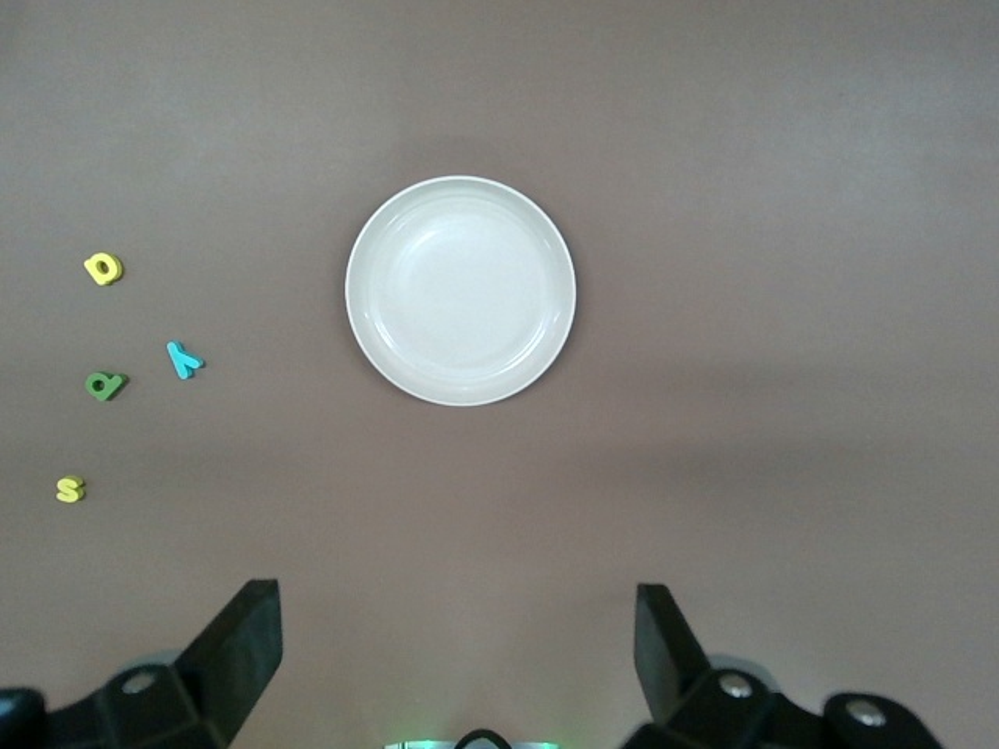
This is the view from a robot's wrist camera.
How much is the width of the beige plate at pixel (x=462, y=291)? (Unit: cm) about 19.9 cm
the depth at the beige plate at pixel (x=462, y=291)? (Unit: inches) about 21.3 in
